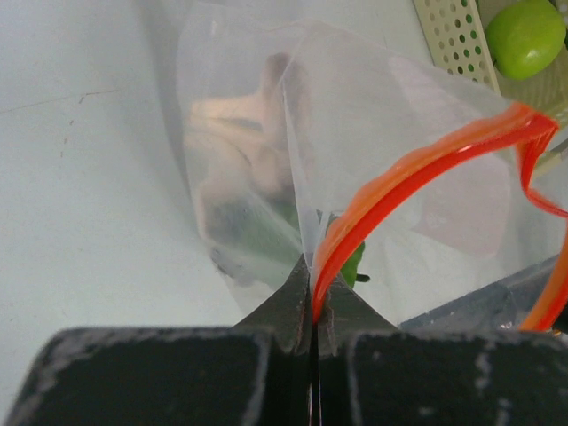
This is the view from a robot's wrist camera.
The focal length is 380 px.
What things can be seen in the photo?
A clear plastic bag with an orange rim and items inside, a cream basket with holes, a round green item, a pale surface and a black gripper.

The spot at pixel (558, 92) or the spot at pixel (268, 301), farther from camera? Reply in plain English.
My answer is the spot at pixel (558, 92).

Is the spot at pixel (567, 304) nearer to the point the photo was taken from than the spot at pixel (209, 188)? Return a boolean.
false

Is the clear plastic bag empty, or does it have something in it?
It has something in it

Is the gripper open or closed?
Closed, pinching the bag

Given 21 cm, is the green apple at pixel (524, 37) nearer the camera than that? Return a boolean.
false

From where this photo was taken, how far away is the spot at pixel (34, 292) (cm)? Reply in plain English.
33.2 cm from the camera.

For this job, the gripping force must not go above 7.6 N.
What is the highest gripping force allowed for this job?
7.6 N

